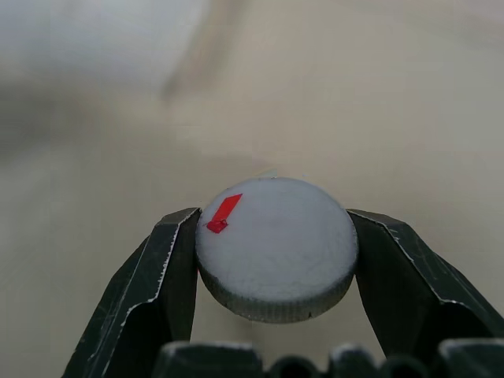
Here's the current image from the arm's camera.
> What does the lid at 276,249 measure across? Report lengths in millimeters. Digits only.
44
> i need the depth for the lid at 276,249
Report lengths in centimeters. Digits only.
8
